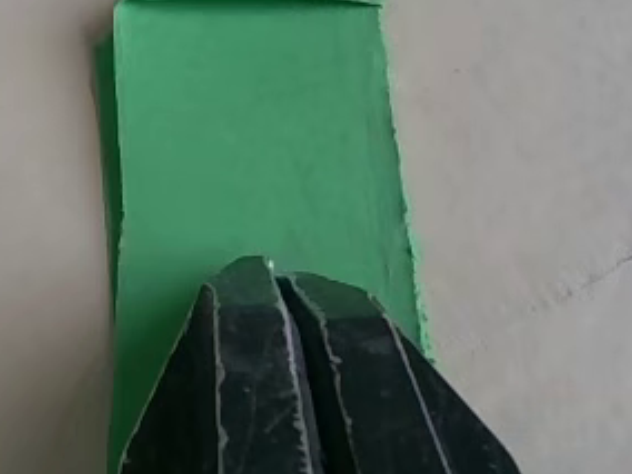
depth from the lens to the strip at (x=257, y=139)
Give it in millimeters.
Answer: 114
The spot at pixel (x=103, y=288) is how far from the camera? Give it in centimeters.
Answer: 10.9
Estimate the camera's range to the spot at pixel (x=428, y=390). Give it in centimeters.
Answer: 7.5
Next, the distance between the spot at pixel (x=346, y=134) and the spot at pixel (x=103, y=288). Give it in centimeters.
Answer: 3.7
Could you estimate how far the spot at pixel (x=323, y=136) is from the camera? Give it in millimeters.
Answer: 114
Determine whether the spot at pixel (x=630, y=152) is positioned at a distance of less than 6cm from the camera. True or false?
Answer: false
